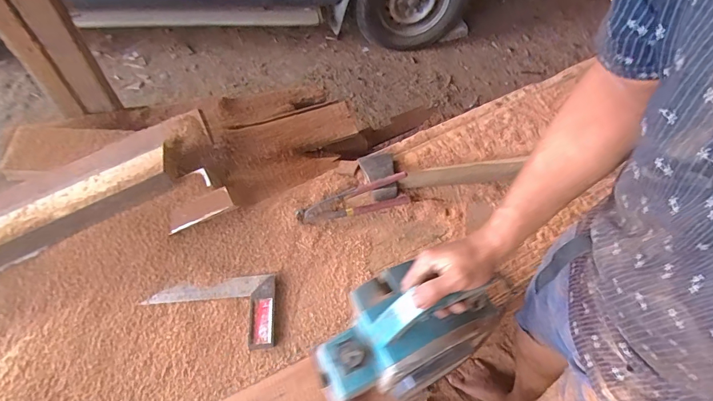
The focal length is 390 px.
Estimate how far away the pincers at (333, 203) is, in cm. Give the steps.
Edge pixels: (299, 222), (405, 195)
Actual size ~ 20.9 cm
Apparent size = sqrt((405 - 299)**2 + (222 - 195)**2) = 109 px
Distance from the camera = focal length * actual size / apparent size = 390 * 20.9 / 109 = 74.8 cm
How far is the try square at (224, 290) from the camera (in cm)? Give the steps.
Edge pixels: (140, 304), (276, 289)
Actual size ~ 22.3 cm
Apparent size = sqrt((276 - 140)**2 + (304 - 289)**2) = 137 px
Distance from the camera = focal length * actual size / apparent size = 390 * 22.3 / 137 = 63.5 cm
